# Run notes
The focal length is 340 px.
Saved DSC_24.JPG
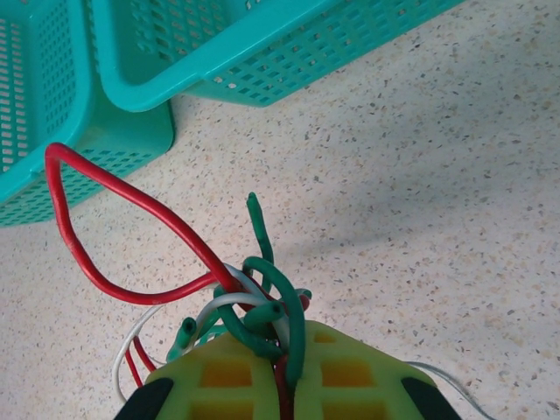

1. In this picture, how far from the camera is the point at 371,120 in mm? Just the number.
217
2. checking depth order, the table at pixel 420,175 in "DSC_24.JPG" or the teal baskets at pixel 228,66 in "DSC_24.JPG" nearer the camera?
teal baskets
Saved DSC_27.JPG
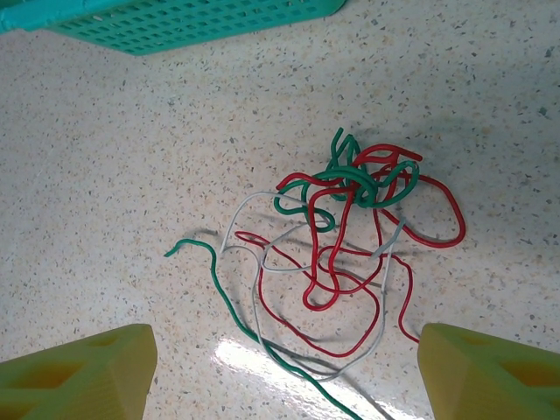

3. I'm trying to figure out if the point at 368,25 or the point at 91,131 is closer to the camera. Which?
point at 368,25
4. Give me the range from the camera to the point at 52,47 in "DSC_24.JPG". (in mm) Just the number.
402
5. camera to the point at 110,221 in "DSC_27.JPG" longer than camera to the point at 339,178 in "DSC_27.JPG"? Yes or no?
yes
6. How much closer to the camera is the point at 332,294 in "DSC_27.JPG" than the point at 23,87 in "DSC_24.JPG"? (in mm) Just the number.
187
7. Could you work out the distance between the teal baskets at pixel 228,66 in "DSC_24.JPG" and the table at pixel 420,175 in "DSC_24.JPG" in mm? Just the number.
124
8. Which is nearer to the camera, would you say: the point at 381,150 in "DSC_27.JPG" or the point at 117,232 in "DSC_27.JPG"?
point at 381,150 in "DSC_27.JPG"
